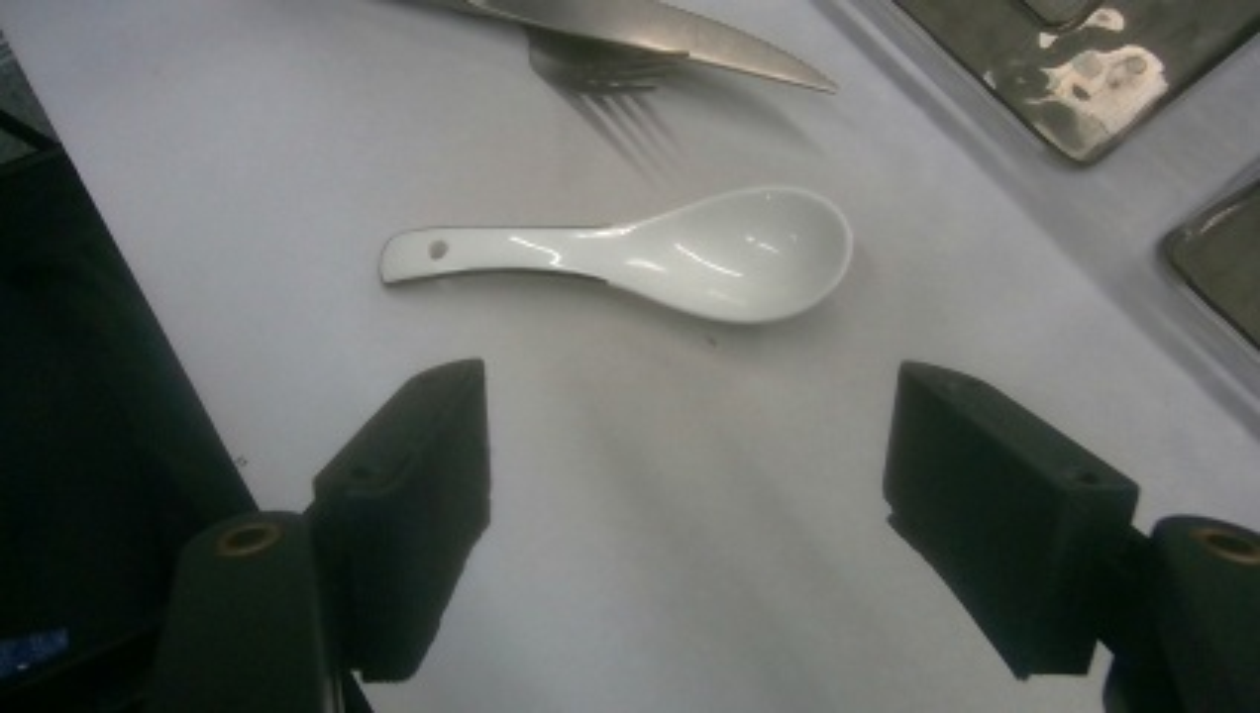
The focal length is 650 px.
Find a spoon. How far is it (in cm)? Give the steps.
Position in the image: (738, 259)
Opposite edges: (381, 255), (848, 255)
Apparent size = 848 - 381 = 467 px
Physical size ≈ 13.6 cm
Distance = focal length × physical size / apparent size = 650 × 13.6 / 467 = 18.9 cm
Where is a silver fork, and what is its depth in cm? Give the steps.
Position in the image: (580, 66)
Opposite edges: (529, 56), (660, 79)
Apparent size = √((660 - 529)² + (79 - 56)²) = 133 px
Physical size ≈ 4.6 cm
Distance = focal length × physical size / apparent size = 650 × 4.6 / 133 = 22.5 cm
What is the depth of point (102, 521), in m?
0.189
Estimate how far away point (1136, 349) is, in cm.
19.6
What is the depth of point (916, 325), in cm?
19.6
